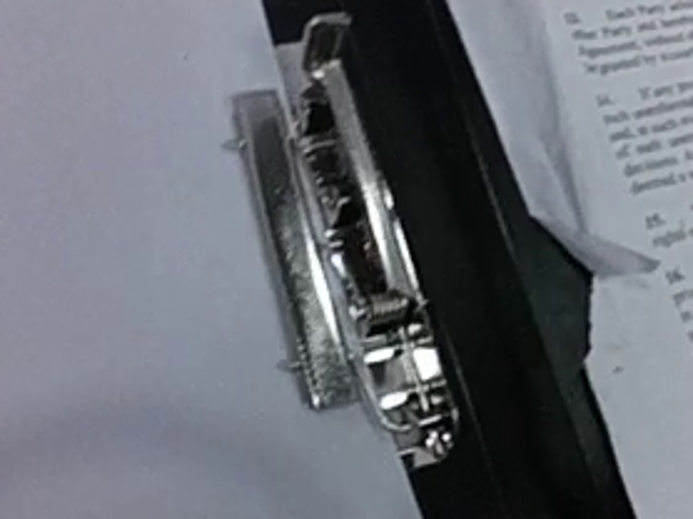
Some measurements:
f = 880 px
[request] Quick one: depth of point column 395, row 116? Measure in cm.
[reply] Approximately 19 centimetres.
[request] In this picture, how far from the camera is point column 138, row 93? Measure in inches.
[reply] Approximately 8 inches.
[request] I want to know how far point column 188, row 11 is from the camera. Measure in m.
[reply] Approximately 0.21 metres.
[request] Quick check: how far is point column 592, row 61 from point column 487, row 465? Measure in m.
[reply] Approximately 0.10 metres.
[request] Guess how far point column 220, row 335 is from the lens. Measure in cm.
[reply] Approximately 18 centimetres.
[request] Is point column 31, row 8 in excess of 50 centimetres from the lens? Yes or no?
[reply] No.
